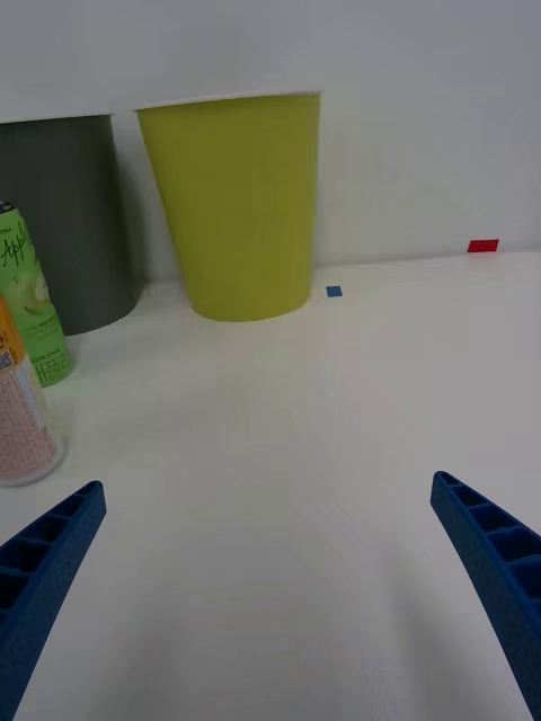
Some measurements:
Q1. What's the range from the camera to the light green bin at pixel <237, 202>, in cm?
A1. 45.3 centimetres

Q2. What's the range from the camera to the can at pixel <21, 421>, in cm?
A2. 28.8 centimetres

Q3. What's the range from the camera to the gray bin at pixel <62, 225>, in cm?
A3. 47.7 centimetres

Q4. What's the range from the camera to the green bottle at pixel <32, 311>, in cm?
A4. 39.7 centimetres

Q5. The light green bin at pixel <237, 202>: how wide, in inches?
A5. 7.0 inches

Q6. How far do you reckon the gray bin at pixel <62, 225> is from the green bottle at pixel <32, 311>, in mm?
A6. 130 millimetres

